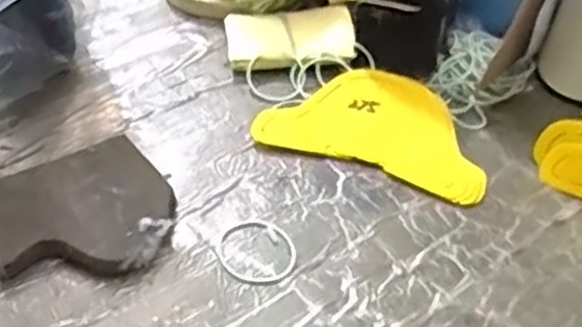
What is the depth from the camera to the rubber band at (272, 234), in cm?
44.6
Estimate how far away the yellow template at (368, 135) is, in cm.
51.6
